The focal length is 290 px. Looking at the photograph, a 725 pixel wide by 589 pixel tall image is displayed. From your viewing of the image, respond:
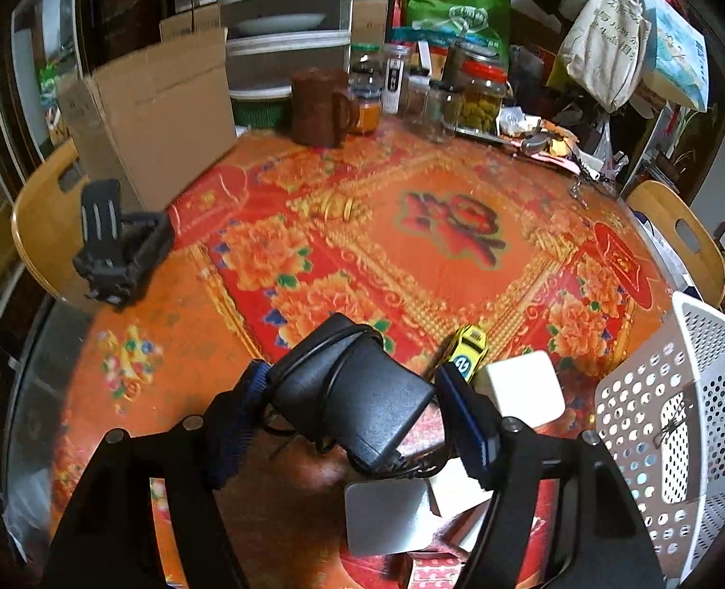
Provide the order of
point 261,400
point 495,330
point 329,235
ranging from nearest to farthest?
point 261,400 < point 495,330 < point 329,235

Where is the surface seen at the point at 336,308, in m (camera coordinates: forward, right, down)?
(0.239, -0.022, 0.011)

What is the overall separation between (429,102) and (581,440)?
486mm

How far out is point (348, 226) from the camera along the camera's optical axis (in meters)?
0.296

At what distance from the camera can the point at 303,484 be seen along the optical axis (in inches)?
6.24

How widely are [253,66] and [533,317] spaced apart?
54.1cm

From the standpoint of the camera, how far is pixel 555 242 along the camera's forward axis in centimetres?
31.9

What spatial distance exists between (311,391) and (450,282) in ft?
0.639

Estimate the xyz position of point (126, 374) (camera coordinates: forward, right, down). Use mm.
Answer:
(180, -198, 70)

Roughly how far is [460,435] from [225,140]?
1.504 ft

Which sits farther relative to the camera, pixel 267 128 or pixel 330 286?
pixel 267 128

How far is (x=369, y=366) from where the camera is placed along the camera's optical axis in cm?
11.2

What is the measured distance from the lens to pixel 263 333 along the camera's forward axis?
22.0 centimetres

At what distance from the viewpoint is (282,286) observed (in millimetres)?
247

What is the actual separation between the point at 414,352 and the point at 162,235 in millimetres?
269

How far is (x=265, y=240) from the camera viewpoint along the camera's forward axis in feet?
0.908

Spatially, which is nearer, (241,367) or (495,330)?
(241,367)

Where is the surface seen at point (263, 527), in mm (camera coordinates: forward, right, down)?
(136, -62, 153)

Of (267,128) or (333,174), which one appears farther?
(267,128)

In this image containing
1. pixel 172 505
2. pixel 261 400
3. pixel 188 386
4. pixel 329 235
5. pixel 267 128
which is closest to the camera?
pixel 172 505

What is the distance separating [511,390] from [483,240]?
18.7 cm

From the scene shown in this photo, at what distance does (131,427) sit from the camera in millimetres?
157

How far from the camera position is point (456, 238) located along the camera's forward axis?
11.81 inches
